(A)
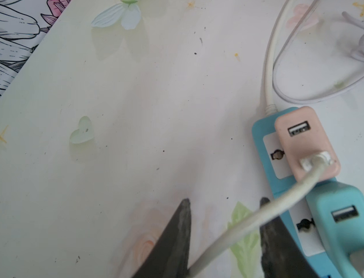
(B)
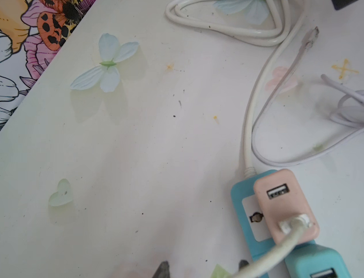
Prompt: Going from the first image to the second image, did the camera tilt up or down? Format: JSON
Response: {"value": "up"}

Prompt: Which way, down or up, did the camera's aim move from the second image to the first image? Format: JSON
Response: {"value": "down"}

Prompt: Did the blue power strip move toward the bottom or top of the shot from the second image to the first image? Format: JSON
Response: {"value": "top"}

